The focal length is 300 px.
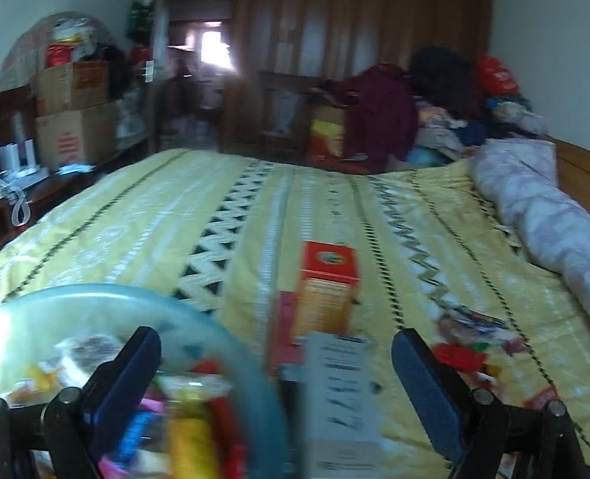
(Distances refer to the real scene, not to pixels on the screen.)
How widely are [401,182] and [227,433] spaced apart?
1343mm

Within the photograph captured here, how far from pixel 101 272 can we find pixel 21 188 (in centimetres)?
100.0

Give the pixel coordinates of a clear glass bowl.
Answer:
(253,367)

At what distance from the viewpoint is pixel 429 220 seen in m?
1.003

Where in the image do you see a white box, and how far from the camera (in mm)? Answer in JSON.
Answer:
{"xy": [340, 412], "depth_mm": 216}

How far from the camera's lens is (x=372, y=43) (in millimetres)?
1715

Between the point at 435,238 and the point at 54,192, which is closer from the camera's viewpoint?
the point at 435,238

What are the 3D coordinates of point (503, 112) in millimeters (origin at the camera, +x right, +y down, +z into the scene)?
(1179, -717, 1282)

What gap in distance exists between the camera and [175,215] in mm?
719

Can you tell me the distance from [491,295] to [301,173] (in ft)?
2.733

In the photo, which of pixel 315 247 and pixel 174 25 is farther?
pixel 174 25

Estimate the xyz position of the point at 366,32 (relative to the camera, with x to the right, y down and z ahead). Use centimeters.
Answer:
(52.1, -142.2, 167.9)

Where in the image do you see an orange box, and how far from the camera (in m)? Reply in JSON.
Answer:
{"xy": [326, 290], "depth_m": 0.372}

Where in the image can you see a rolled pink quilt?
(581, 246)

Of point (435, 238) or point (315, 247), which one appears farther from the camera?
point (435, 238)

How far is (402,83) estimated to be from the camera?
1.565 metres

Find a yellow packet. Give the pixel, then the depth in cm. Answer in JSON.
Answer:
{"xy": [193, 462], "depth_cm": 15.9}

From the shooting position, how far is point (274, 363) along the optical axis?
404mm

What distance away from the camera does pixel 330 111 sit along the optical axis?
161.7cm

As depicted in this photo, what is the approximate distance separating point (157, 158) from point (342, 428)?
1.173m

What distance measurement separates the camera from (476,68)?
1.426 m

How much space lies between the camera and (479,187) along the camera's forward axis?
1130mm
